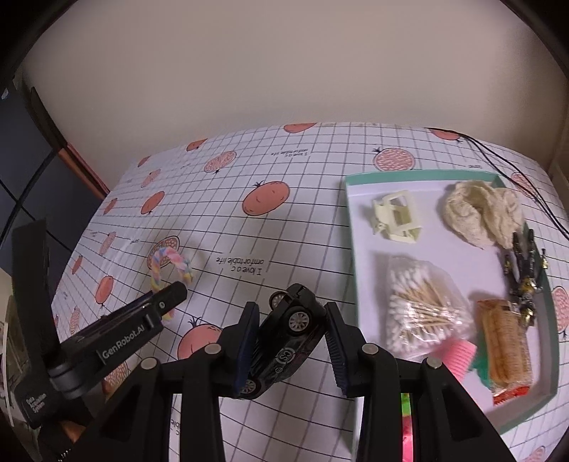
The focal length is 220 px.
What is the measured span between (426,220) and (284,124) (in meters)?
0.357

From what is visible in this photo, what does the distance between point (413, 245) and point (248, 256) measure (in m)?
0.187

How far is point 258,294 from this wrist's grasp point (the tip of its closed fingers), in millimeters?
105

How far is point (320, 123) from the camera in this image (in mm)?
380

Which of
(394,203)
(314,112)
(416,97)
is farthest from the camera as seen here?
(314,112)

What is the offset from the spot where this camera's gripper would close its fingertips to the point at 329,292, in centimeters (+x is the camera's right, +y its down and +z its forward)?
(3.9, 0.4, 7.9)

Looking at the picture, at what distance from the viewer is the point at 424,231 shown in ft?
0.677

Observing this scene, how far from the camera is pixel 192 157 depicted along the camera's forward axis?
0.463 m

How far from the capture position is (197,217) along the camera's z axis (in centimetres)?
32.6

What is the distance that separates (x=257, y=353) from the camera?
0.323 ft

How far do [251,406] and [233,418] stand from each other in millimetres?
25

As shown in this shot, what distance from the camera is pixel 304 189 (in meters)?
0.291

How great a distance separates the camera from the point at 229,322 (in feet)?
0.718

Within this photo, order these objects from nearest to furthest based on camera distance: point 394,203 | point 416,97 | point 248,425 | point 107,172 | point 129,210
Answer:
point 248,425 < point 394,203 < point 416,97 < point 129,210 < point 107,172

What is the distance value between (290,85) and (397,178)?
30.1 cm

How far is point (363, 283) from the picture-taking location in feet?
0.655

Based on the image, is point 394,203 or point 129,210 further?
point 129,210

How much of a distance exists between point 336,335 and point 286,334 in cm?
2.6

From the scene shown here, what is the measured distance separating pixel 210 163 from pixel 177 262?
0.288m

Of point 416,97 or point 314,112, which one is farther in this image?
point 314,112

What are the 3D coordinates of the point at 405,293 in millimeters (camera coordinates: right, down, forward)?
(94, 33, 155)

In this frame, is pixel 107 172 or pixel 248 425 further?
pixel 107 172

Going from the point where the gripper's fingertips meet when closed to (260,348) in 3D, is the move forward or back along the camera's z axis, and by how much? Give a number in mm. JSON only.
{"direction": "back", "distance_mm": 30}

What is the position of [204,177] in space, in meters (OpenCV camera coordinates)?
(-0.163, -0.143, 0.388)

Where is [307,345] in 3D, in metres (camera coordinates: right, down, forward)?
(0.010, 0.047, 0.102)

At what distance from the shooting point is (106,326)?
90 mm

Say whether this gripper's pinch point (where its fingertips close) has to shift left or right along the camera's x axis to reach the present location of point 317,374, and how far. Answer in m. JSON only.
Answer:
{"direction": "right", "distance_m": 0.024}
